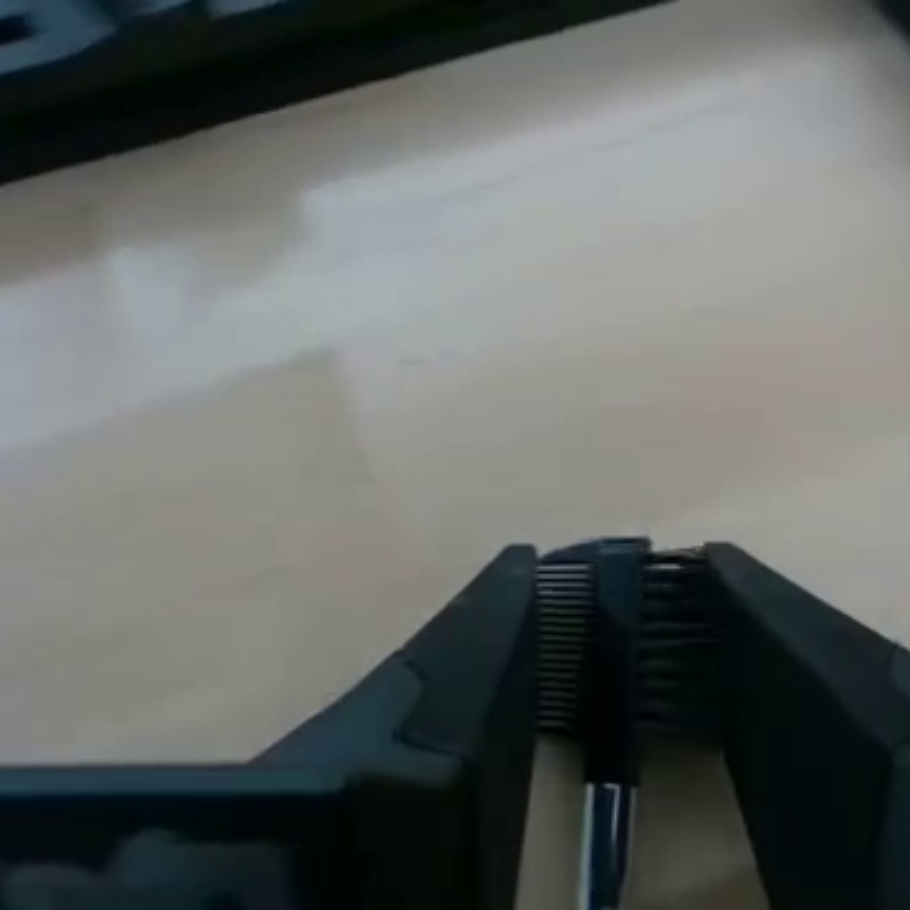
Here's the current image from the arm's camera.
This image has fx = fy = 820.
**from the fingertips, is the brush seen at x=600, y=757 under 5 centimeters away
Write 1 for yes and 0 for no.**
1

